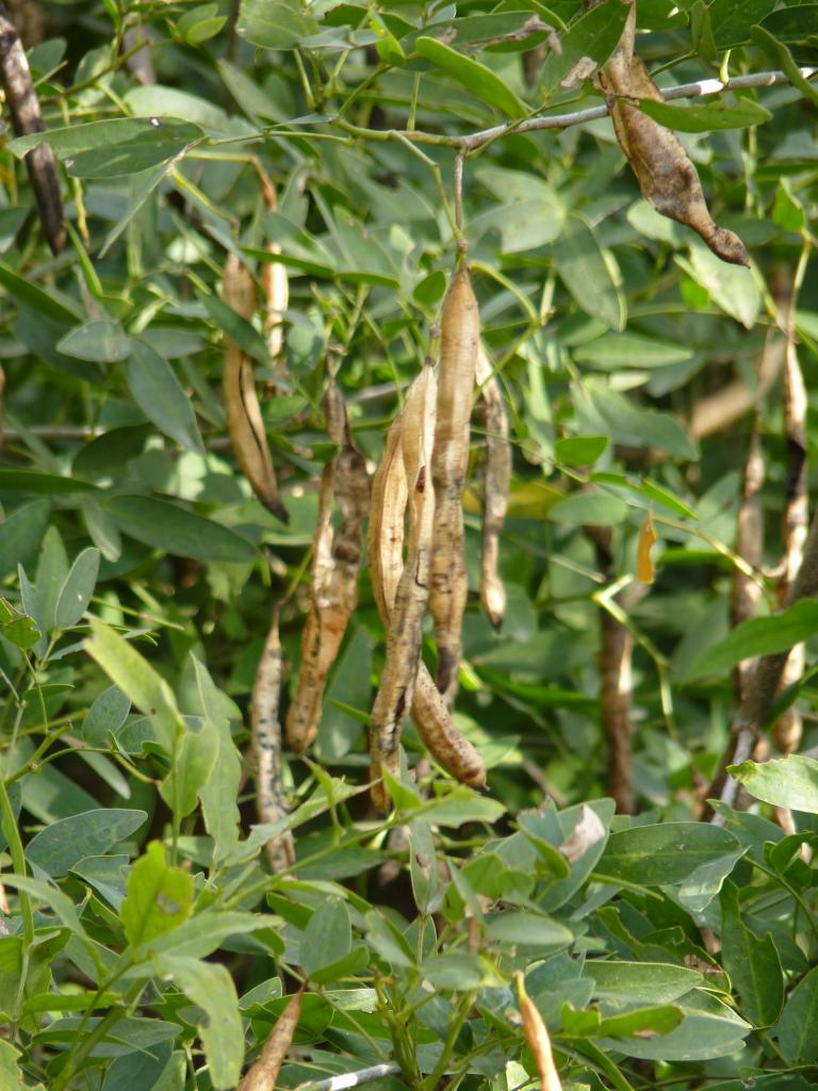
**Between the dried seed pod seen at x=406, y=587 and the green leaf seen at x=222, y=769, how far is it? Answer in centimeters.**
7.5

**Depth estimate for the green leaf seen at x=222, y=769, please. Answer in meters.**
0.434

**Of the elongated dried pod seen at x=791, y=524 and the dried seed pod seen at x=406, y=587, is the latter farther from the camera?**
nope

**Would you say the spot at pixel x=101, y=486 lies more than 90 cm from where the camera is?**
nope

